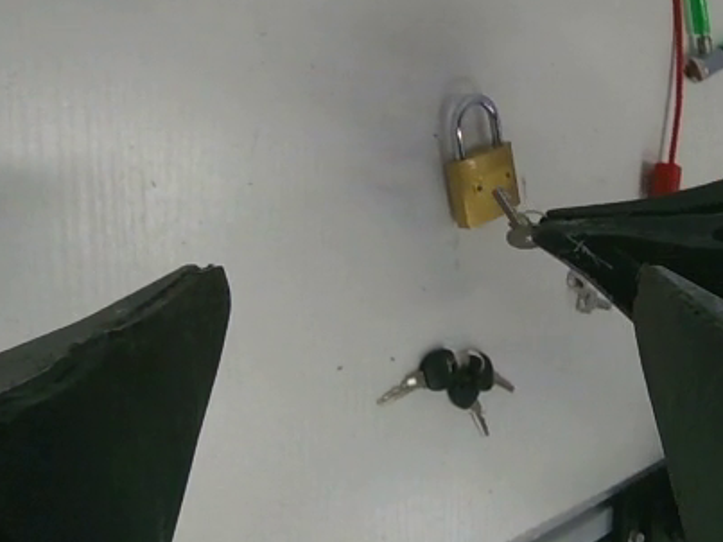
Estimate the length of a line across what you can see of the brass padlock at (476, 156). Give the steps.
Physical size ~ 7.2 cm
Opposite edges: (466, 99), (489, 222)
Size in pixels = sqrt((489 - 466)**2 + (222 - 99)**2) = 125 px
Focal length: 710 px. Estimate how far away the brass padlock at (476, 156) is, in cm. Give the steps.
Depth = focal length * physical size / size in pixels = 710 * 7.2 / 125 = 40.9 cm
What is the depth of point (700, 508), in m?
0.11
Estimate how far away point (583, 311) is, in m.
0.49
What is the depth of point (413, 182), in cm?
38.0
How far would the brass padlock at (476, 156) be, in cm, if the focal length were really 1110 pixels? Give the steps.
Depth = focal length * physical size / size in pixels = 1110 * 7.2 / 125 = 63.9 cm
